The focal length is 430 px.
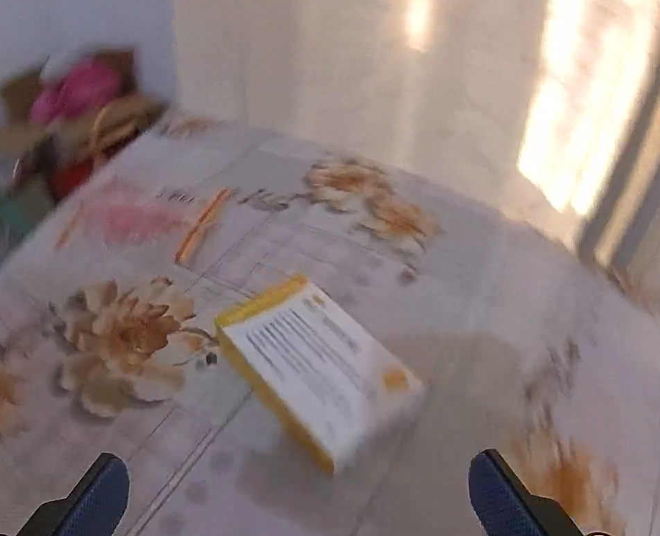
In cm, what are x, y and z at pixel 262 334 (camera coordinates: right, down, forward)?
(-4.2, 4.1, 26.1)

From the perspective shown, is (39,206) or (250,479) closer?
(250,479)

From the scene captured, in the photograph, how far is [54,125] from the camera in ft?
3.259

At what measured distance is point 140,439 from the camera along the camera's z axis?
0.760 feet

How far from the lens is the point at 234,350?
0.256 meters

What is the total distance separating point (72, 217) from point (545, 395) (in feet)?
1.540

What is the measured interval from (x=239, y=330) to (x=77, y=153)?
976mm

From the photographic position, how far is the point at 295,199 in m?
0.427

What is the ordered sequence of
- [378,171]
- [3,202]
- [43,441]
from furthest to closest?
[3,202]
[378,171]
[43,441]

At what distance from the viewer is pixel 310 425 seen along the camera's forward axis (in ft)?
0.722

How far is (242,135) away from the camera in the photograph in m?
0.534

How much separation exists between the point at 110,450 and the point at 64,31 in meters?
1.489

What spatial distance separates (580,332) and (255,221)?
12.22 inches

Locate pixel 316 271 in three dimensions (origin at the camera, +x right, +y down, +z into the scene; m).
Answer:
(-0.011, 0.003, 0.352)

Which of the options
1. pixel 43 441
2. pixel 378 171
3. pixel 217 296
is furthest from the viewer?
pixel 378 171

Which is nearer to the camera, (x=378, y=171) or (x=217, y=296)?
(x=217, y=296)

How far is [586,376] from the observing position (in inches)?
11.51

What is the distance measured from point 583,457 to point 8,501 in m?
0.394

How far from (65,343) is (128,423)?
9.4cm

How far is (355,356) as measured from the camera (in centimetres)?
25.5

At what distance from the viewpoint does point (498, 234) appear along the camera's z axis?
1.345 feet

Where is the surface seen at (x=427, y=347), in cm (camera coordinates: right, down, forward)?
(7.2, 5.6, 30.3)

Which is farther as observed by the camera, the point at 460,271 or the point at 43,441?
the point at 460,271
